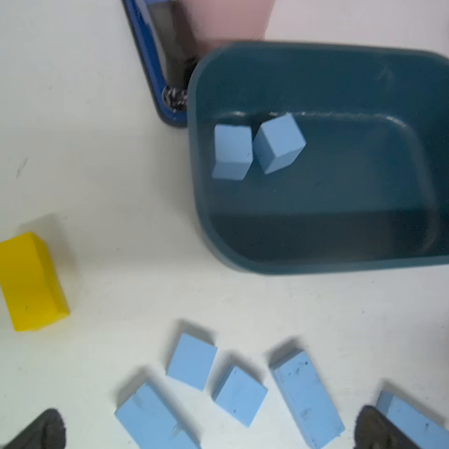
Using pixel coordinates with the origin at the top-left corner, does the blue cube @ (239, 393) have a smaller x value than the blue block @ (162, 436)? -> No
After turning the image 90 degrees clockwise, is the blue block @ (162, 436) below or above the blue cube @ (239, 393)? -> Above
